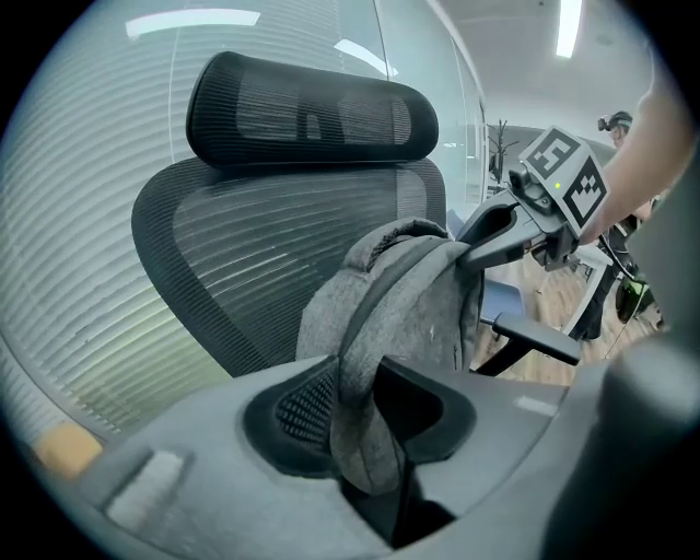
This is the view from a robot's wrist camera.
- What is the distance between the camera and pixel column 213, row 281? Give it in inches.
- 6.3 in
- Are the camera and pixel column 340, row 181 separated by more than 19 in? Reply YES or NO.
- NO
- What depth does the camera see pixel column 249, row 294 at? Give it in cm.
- 19.5 cm
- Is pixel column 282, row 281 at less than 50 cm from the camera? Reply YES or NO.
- YES
